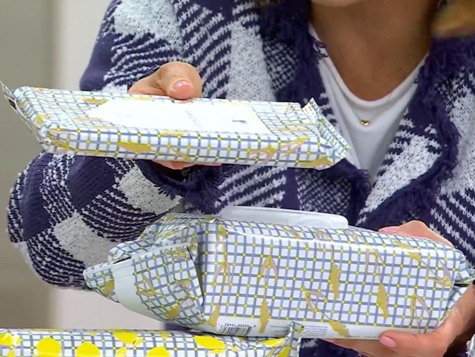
By my estimate, the spot at pixel (426, 149) is 116.6 cm from the camera.
Measured point to point, the white label at (181, 116) and the barcode at (234, 330) are 16.4 cm apart.
From the viewpoint of this photo, the barcode is 79.5 cm away.
The camera is separated from the white plastic lid by 83.3 cm.
Looking through the camera, the white label is about 78.1 cm away.
The white plastic lid at (285, 217) and the spot at pixel (294, 236) sit about 3.2 cm from each other.
